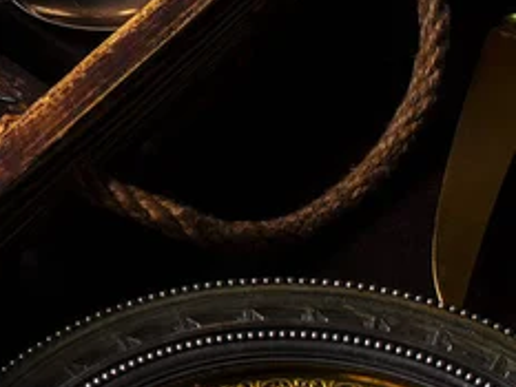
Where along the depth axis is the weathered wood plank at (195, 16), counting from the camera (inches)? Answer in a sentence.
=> Relative to the camera, the weathered wood plank at (195, 16) sits at a depth of 31.6 inches.
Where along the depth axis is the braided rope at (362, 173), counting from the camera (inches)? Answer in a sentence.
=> Relative to the camera, the braided rope at (362, 173) sits at a depth of 32.3 inches.
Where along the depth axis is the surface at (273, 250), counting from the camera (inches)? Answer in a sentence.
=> Relative to the camera, the surface at (273, 250) sits at a depth of 32.4 inches.
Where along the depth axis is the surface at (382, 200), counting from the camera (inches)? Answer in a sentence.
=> Relative to the camera, the surface at (382, 200) sits at a depth of 33.1 inches.
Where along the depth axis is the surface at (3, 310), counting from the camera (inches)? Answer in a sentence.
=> Relative to the camera, the surface at (3, 310) sits at a depth of 32.0 inches.
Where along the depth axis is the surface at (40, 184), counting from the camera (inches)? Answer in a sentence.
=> Relative to the camera, the surface at (40, 184) sits at a depth of 30.9 inches.
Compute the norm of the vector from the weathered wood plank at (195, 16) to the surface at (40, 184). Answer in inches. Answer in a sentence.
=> Taking depth into account, the weathered wood plank at (195, 16) and the surface at (40, 184) are 2.3 inches apart.
